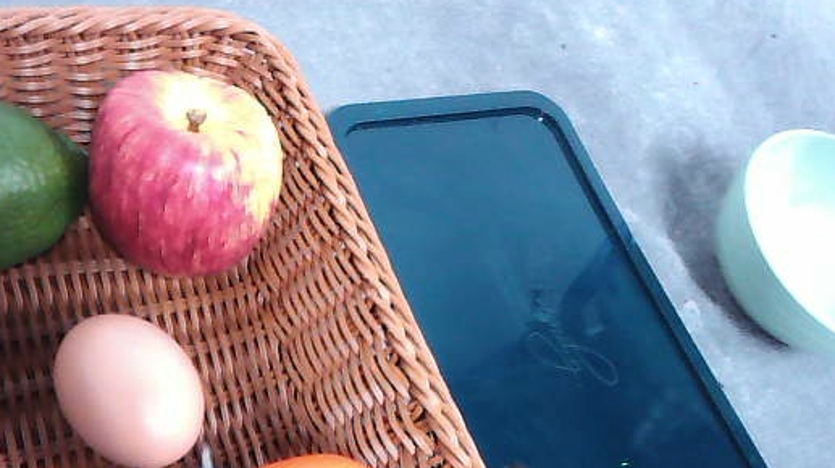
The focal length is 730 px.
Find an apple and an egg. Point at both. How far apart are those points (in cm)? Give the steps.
Apple: pixel (184, 146), depth ≈ 25.3 cm
Egg: pixel (128, 386), depth ≈ 24.0 cm
Difference in the image plane ≈ 8.3 cm
Depth difference = 25.3 - 24.0 = 1.3 cm
Straight-line distance = √(difference in the image plane² + depth difference²) = √(8.3² + 1.3²) = 8.4 cm
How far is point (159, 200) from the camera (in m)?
0.255
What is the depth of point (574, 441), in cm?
34.9
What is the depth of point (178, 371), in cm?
25.0
